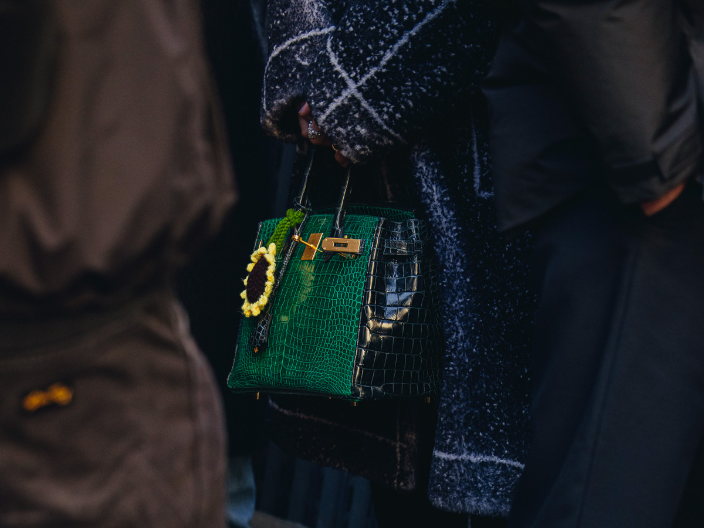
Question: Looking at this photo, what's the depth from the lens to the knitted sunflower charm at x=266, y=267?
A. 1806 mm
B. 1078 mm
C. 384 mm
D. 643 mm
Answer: B. 1078 mm

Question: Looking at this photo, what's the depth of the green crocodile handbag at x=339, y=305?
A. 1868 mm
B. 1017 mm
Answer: B. 1017 mm

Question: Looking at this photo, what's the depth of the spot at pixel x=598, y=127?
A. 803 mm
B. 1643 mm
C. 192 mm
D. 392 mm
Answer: A. 803 mm

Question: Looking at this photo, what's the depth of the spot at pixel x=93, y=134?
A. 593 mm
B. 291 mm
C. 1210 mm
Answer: A. 593 mm

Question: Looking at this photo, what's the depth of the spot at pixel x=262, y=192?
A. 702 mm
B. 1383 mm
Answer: B. 1383 mm

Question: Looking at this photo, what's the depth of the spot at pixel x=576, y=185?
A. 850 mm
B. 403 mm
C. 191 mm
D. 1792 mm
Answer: A. 850 mm

